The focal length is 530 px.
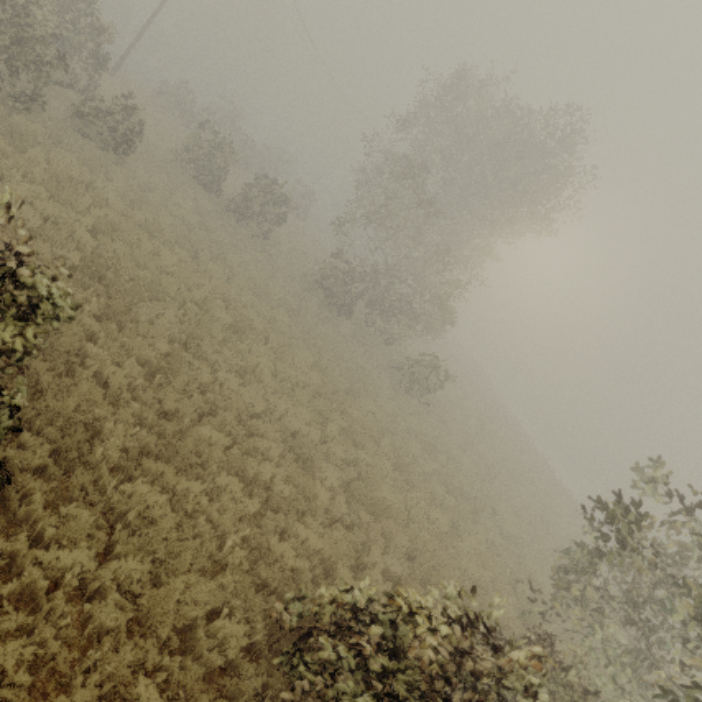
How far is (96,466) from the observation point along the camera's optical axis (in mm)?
7136

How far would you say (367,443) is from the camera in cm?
1485

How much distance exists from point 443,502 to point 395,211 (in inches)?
520

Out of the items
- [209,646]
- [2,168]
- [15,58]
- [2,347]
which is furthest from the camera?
[15,58]

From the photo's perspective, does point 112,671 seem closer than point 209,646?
Yes

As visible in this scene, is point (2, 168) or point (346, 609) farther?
point (2, 168)

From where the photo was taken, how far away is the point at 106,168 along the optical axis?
16.5 metres

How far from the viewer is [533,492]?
27692mm

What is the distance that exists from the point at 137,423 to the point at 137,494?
6.64ft

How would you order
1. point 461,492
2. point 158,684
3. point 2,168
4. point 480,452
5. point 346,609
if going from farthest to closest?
point 480,452, point 461,492, point 2,168, point 346,609, point 158,684

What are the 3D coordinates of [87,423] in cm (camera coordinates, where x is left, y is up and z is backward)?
(393, -107, -753)

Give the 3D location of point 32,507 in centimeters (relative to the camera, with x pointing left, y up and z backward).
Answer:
(362, -176, -569)

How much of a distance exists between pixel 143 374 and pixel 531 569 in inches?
559

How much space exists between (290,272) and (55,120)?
1168cm

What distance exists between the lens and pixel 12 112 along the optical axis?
14.6 metres

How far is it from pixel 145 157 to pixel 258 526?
17554mm

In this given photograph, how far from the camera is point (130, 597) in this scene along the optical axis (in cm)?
620

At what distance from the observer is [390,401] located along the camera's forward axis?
20.7 meters

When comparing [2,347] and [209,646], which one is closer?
[2,347]

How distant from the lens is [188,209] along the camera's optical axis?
63.9ft

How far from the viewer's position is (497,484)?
75.1 feet

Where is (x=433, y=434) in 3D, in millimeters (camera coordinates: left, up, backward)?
(-3232, -3354, -21695)
